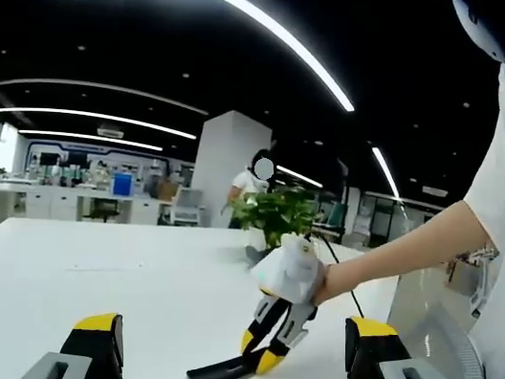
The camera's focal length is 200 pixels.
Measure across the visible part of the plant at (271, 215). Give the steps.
True size ≈ 28.1 cm
Edges: (246, 228), (305, 199)
Apparent size = sqrt((305 - 246)^2 + (228 - 199)^2) = 66 px
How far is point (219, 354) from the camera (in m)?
0.272
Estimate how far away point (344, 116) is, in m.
2.442
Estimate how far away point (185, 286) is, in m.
0.488
